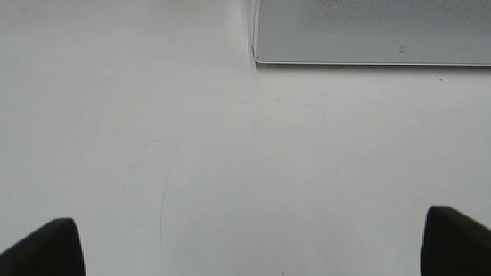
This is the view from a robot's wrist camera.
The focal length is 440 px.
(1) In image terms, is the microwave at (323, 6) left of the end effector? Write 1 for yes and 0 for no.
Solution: 0
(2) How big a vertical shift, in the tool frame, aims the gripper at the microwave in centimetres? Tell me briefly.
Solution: Target offset 4.1 cm up.
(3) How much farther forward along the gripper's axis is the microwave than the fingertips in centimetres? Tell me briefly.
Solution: Still 40.1 cm.
